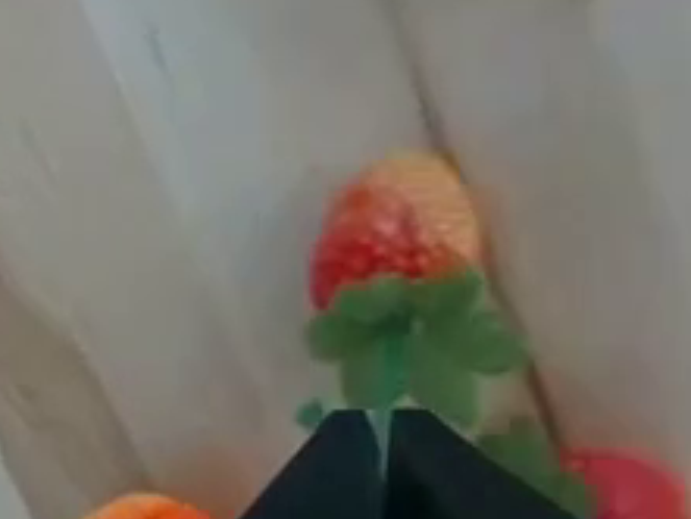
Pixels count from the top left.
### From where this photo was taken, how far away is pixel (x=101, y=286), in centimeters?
Depth: 15.3 centimeters.

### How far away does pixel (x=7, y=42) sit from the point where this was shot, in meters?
I'd say 0.151 meters.

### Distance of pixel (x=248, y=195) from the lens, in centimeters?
It's about 14.7 centimeters away.

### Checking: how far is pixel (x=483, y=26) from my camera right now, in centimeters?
That's 13.8 centimeters.

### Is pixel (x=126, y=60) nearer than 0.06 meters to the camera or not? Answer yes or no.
No

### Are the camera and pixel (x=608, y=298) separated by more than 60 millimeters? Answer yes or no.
Yes

